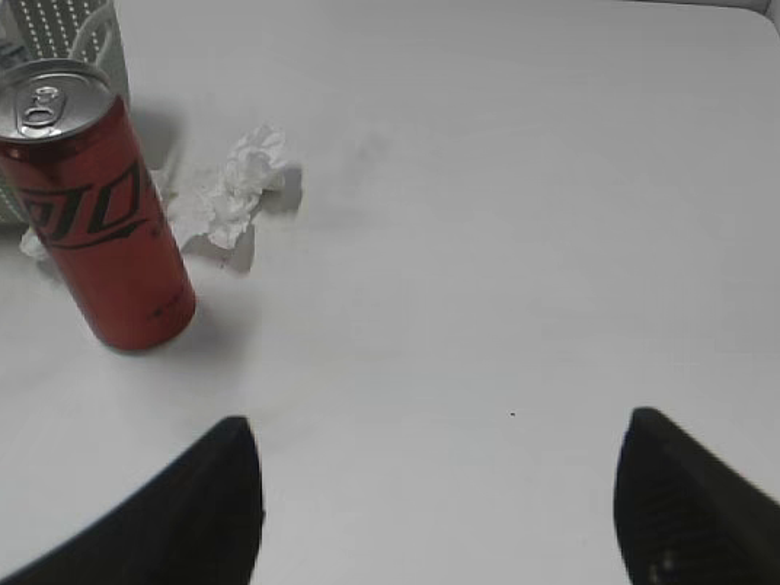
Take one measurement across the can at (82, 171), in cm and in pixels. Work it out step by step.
Real size ≈ 14.2 cm
Opposite edges: (20, 65), (176, 333)
Apparent size = √((176 - 20)² + (333 - 65)²) = 310 px
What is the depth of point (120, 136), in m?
0.29
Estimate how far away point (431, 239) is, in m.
0.44
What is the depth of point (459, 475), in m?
0.34
